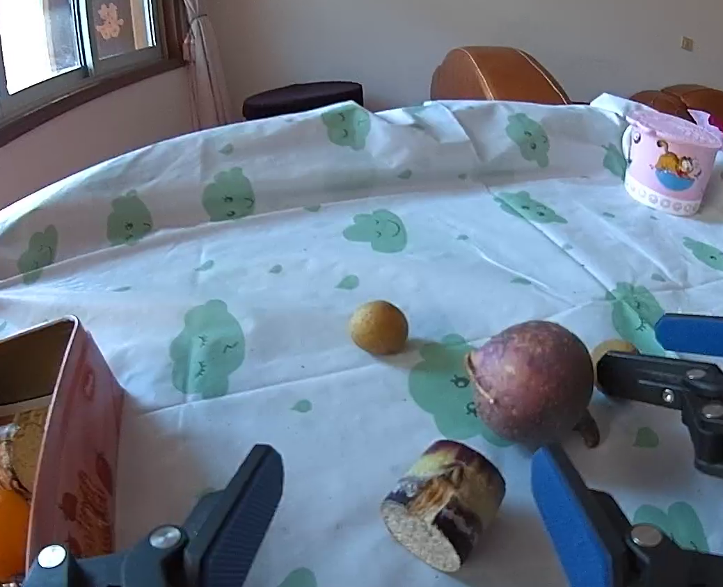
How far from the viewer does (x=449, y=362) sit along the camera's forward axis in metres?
0.193

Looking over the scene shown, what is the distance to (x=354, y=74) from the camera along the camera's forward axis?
221.4 centimetres

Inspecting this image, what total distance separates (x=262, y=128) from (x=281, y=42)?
7.238ft

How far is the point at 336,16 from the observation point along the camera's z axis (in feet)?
6.612

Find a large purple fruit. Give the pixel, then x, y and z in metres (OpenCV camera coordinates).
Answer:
(529, 382), at (0.056, 0.029, 0.132)

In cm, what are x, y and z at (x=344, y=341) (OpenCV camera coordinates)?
(-0.8, 2.3, 21.0)

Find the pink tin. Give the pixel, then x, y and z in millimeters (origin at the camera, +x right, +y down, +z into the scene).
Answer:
(77, 421), at (-115, 47, 137)

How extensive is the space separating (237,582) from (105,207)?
0.346 metres

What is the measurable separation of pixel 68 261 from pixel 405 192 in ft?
0.977

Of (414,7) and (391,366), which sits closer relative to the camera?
(391,366)

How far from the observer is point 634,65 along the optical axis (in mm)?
1928

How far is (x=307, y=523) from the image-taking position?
0.134 meters

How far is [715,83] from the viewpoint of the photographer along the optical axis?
6.000 ft

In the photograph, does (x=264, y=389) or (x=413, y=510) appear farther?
(x=264, y=389)

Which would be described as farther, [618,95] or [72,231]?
[618,95]

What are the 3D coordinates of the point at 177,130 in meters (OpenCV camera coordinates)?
(-0.956, -0.854, 1.944)

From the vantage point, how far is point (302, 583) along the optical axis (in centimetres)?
11.5

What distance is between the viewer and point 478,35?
79.41 inches

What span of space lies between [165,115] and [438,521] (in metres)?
2.204
